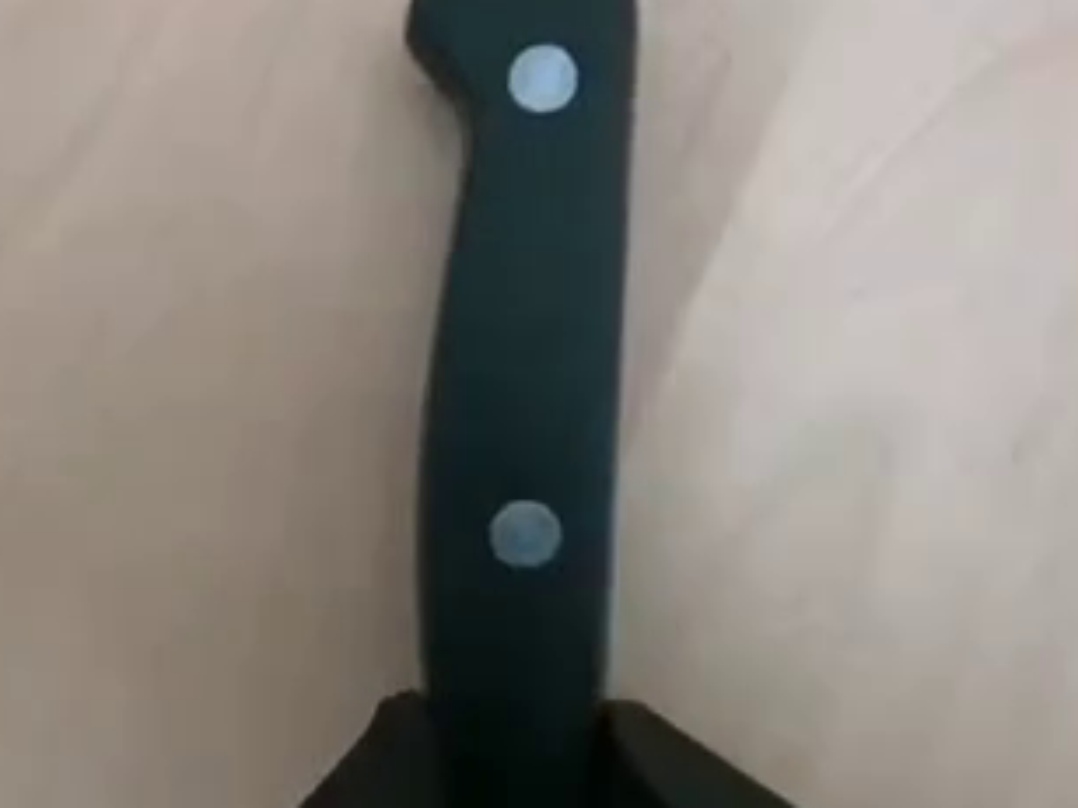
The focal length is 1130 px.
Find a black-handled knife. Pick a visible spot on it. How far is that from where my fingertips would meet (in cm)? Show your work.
Where the fingertips would meet: at (509, 746), depth: about 10.9 cm
Black-handled knife: at (526, 334), depth: about 8.3 cm
Forward = object depth - fingertip depth = 8.3 - 10.9 = -2.6 cm
Right of the fingertips: about -0.1 cm
Down from the fingertips: about -3.5 cm
Distance = sqrt(forward^2 + right^2 + down^2) = sqrt((-2.6)^2 + (-0.1)^2 + (-3.5)^2) = 4.4 cm
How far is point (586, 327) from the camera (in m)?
0.08
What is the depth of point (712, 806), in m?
0.08
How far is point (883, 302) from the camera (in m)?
0.09
